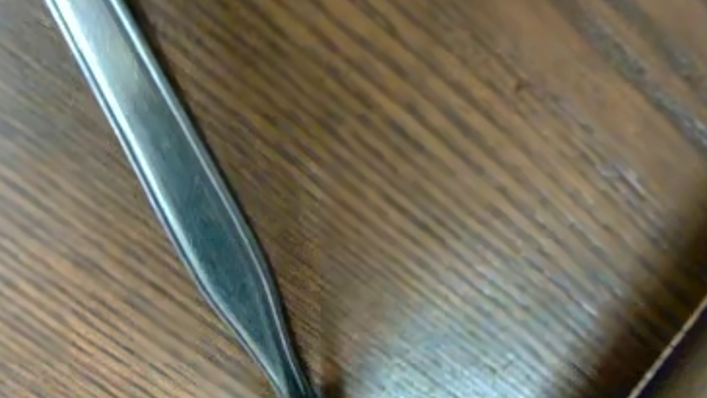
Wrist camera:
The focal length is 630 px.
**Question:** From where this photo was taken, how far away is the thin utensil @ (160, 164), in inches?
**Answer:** That's 3.2 inches.

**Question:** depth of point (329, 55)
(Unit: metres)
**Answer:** Point (329, 55) sits about 0.077 metres away.

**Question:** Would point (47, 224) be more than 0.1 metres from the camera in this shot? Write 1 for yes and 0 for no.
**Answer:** 0

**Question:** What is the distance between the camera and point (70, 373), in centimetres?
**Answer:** It's about 9.2 centimetres away.

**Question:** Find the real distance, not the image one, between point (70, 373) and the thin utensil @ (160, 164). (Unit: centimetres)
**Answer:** 3.7 centimetres or so.

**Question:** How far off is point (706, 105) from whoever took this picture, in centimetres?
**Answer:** 8.1 centimetres.

